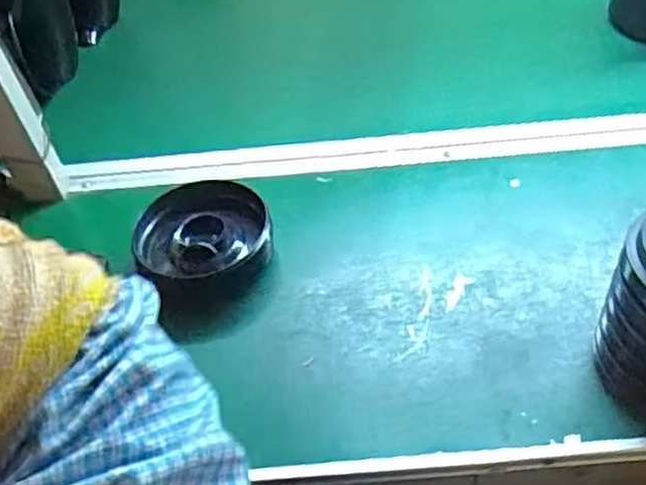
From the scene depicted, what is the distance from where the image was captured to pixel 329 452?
530 millimetres

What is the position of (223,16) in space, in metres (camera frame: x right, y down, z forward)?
(-0.159, -0.365, 1.175)

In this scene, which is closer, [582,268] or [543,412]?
[543,412]

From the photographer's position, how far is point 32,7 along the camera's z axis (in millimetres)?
838

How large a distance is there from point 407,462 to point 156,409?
28.5cm

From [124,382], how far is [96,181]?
0.526 meters

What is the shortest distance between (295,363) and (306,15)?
0.739 metres

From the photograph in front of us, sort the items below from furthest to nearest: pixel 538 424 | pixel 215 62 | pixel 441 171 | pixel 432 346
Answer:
pixel 215 62, pixel 441 171, pixel 432 346, pixel 538 424

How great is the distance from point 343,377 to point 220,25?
78.1 centimetres

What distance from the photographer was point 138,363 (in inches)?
11.01

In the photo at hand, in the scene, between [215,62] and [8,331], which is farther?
[215,62]

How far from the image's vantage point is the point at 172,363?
0.304 metres

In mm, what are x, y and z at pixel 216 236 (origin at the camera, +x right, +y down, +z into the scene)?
(-95, -5, 651)

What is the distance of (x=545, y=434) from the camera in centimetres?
52.2

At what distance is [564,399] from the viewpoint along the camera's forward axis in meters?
0.538

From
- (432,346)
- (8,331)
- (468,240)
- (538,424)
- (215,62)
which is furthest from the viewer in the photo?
(215,62)

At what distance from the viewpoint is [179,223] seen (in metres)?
0.671

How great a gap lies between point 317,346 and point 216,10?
0.750 m

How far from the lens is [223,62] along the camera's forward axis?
121.7 cm

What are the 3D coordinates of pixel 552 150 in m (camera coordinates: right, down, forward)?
(0.243, -0.097, 0.737)

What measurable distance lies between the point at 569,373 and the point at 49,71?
711 mm

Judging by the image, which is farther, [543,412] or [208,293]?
[208,293]

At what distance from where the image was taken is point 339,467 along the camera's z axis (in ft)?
1.721
